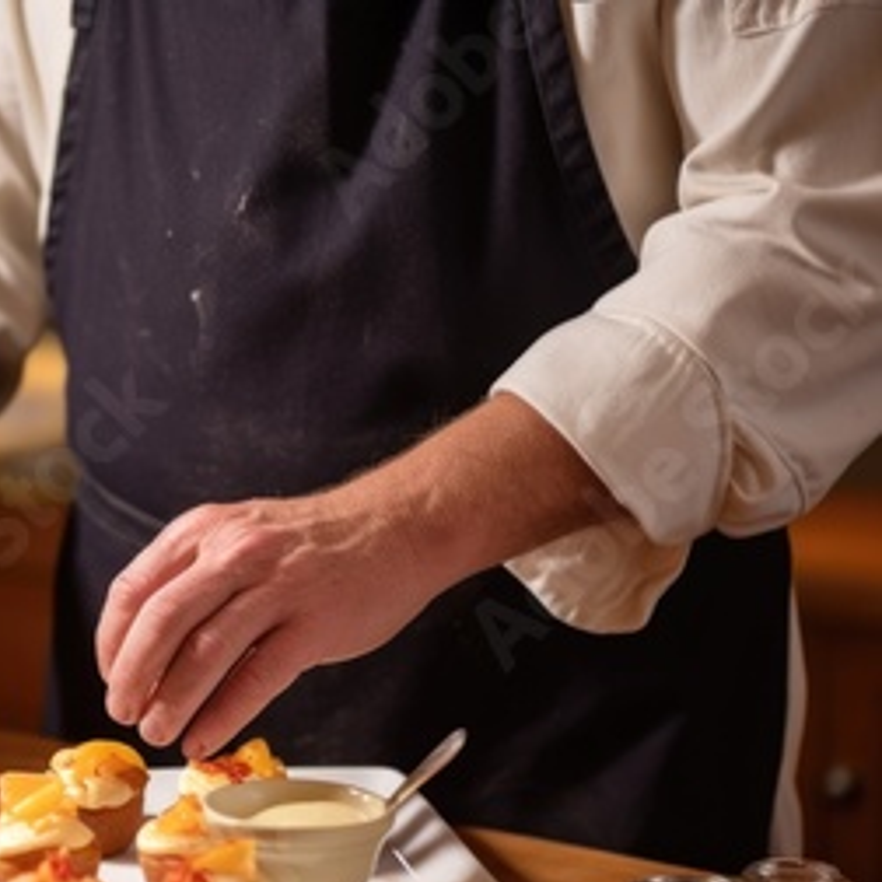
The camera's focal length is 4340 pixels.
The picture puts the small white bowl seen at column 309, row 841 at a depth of 6 feet.
